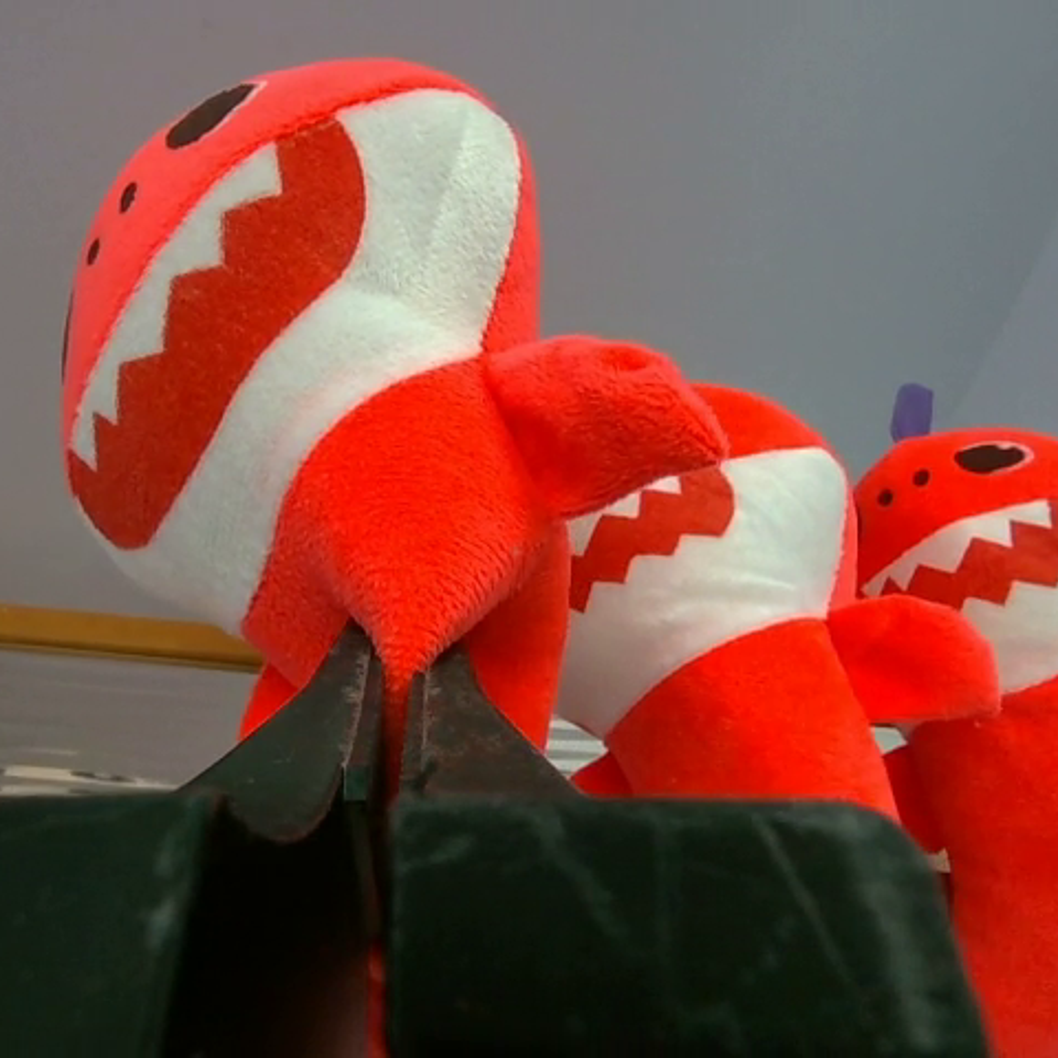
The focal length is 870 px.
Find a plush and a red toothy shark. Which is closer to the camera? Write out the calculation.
Plush: pixel (1010, 527), depth ≈ 25.6 cm
Red toothy shark: pixel (325, 428), depth ≈ 13.6 cm
Comparison: 13.6 < 25.6
Closer to the camera: red toothy shark
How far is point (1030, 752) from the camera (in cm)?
23.4
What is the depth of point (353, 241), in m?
0.147
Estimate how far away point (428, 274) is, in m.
0.149
